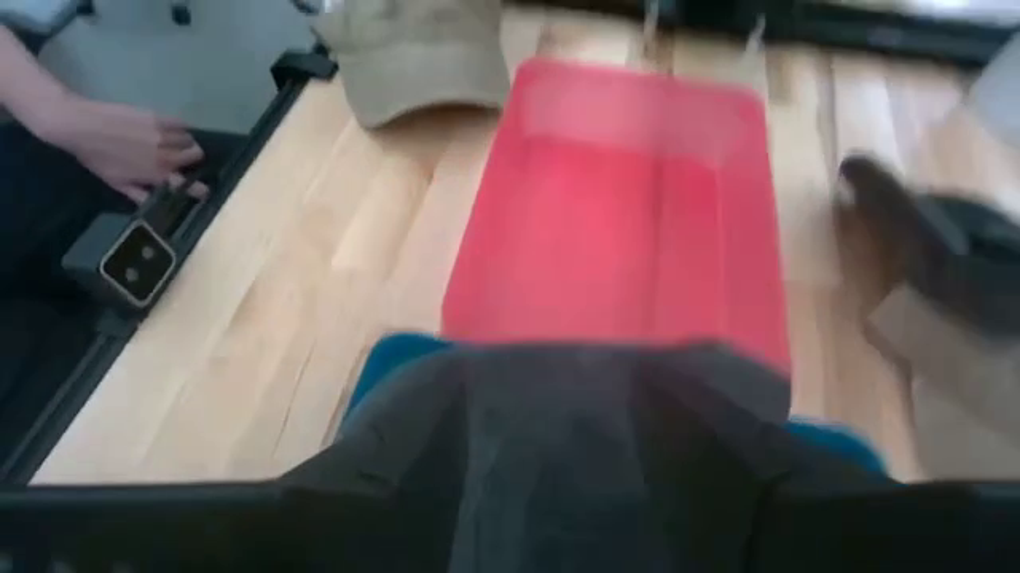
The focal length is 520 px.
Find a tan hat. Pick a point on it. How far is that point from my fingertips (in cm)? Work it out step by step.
Where the fingertips would meet: pixel (555, 377), depth ≈ 10.9 cm
Tan hat: pixel (416, 48), depth ≈ 44.1 cm
Forward = object depth - fingertip depth = 44.1 - 10.9 = 33.2 cm
Right of the fingertips ≈ -8.6 cm
Down from the fingertips ≈ -22.6 cm
Straight-line distance = sqrt(forward^2 + right^2 + down^2) = sqrt(33.2^2 + (-8.6)^2 + (-22.6)^2) = 41.1 cm
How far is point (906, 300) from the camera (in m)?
0.329
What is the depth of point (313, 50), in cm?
50.6
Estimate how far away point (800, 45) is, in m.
0.540
